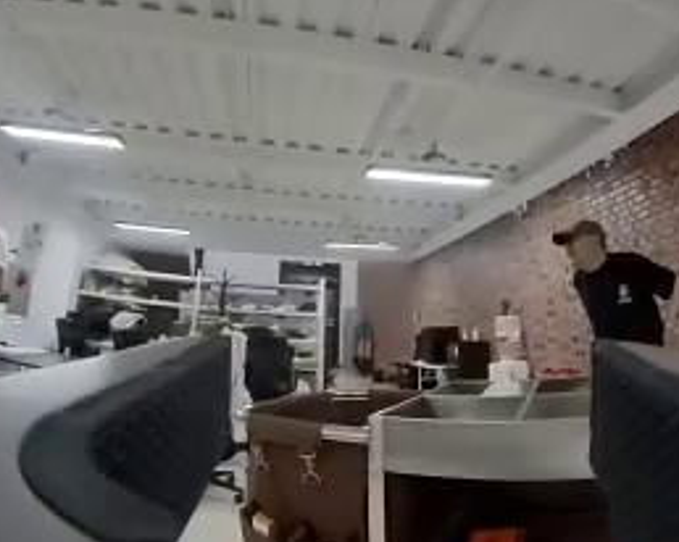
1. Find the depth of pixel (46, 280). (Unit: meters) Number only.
4.36
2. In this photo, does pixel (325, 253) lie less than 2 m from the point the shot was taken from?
No.
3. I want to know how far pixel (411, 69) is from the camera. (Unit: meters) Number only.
2.21
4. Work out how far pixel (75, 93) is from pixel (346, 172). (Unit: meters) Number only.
2.66
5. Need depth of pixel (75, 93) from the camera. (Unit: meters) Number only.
3.01
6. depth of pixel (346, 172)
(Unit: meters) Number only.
3.98
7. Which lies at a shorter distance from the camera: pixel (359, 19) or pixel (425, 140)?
pixel (359, 19)
